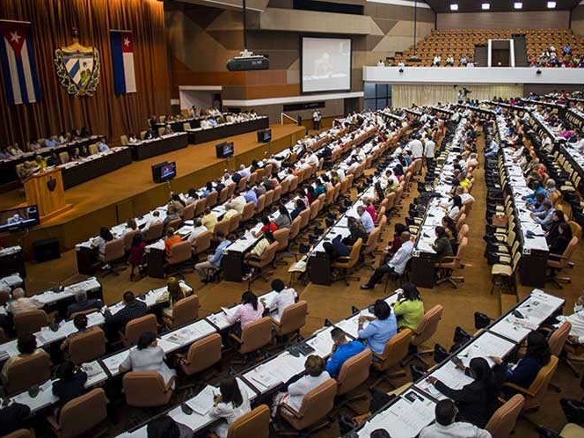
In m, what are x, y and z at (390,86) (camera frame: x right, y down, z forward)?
(8.01, -10.81, 40.72)

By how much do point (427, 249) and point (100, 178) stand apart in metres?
12.0

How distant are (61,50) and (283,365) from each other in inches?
742

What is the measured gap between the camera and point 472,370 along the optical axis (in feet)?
16.6

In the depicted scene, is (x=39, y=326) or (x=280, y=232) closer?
(x=39, y=326)

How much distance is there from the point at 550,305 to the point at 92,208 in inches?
437

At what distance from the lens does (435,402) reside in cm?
509

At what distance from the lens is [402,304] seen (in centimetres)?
678

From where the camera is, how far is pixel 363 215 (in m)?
10.8

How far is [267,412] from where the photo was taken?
481 cm

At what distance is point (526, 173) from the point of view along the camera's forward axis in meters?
14.6

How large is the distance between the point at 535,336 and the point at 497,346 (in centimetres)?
69

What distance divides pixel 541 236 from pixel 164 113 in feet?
75.1

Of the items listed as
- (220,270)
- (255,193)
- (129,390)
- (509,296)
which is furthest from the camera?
(255,193)

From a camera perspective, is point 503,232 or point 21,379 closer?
point 21,379

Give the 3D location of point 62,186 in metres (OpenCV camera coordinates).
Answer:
(-6.32, -0.91, 13.83)

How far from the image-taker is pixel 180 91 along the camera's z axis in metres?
30.4

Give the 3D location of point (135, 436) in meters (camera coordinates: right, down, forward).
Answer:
(-1.52, 2.11, 4.85)

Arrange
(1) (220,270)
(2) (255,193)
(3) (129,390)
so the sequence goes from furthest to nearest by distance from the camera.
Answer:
1. (2) (255,193)
2. (1) (220,270)
3. (3) (129,390)

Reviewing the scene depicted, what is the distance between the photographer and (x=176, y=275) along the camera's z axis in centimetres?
1077

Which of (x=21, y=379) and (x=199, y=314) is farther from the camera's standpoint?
(x=199, y=314)

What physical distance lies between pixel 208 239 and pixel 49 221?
4.52 m

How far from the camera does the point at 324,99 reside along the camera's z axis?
112ft
